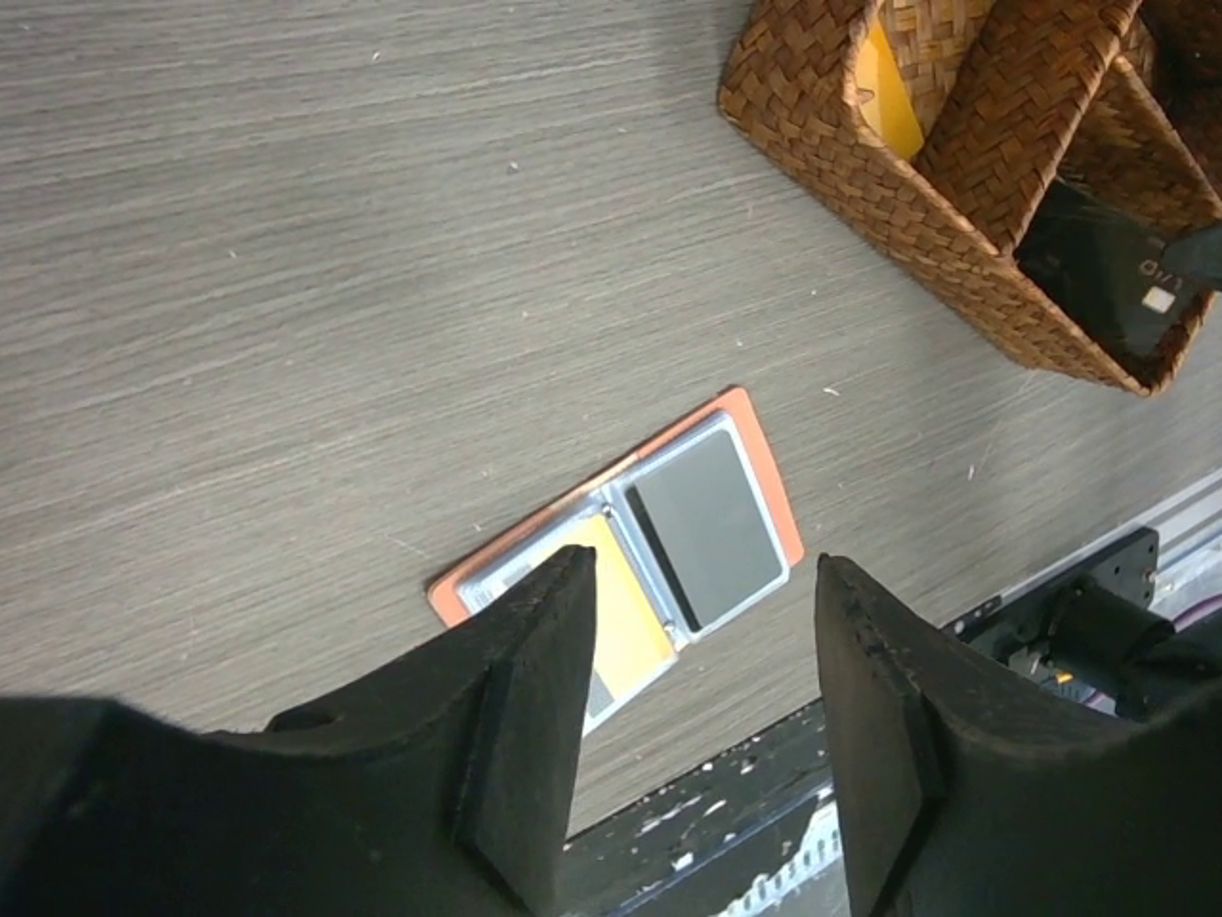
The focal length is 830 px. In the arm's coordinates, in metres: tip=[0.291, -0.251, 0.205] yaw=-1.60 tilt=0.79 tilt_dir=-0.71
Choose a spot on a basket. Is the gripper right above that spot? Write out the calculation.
Basket: pixel (1146, 104)
Spot straight below the gripper: (430, 387)
Error right in the picture ≈ 0.281 m
Error up in the picture ≈ 0.107 m
Picture right, in the arm's axes = (cos(yaw), sin(yaw)) = (cos(-1.60), sin(-1.60)) = (-0.029, -1.000)
Picture up, in the arm's axes = (-sin(yaw), cos(yaw)) = (1.000, -0.029)
Move = error right × picture right + error up × picture up = 0.281 × (-0.029, -1.000) + 0.107 × (1.000, -0.029) = (0.099, -0.284) m
Goal = tip + move = (0.291, -0.251) + (0.099, -0.284) = (0.390, -0.535) m
Distance to move = √(0.099² + (-0.284)²) = 0.301 m
Lined up (within 0.02 m)? 0.301 ≥ 0.02, so no
